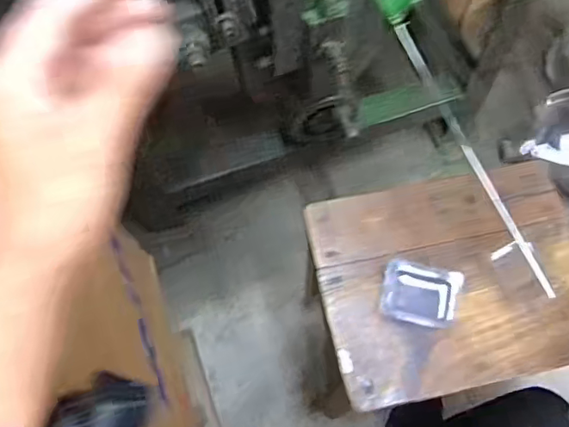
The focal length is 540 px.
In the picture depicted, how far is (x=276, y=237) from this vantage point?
1.17m

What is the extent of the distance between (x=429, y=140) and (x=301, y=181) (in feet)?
0.99

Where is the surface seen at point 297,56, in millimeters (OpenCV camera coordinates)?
(19, -226, 784)

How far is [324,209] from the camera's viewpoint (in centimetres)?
66.6

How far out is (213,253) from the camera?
114.4cm

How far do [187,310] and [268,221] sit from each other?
0.25 metres

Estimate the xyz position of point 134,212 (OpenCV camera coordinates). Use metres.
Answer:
(-0.295, -0.003, 1.093)

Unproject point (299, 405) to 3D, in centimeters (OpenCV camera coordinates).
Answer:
(2.8, 36.3, 102.7)

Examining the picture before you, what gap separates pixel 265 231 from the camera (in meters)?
1.17

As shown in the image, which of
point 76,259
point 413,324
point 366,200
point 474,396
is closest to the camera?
point 76,259

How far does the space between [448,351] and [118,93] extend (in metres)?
0.51

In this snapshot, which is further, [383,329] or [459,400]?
[459,400]

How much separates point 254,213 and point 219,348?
291 millimetres

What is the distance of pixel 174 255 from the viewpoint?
112.2cm

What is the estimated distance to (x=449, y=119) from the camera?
1172mm

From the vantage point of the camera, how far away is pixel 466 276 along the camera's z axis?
627 millimetres

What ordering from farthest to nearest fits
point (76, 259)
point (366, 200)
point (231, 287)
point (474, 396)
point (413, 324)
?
point (231, 287) > point (474, 396) > point (366, 200) > point (413, 324) > point (76, 259)

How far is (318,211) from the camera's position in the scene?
0.67 meters

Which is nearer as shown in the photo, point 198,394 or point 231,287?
point 198,394

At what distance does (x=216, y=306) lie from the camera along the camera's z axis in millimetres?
1108

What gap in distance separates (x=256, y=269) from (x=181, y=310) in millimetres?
172

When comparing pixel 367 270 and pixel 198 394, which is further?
pixel 198 394

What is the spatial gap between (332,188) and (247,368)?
0.43 m
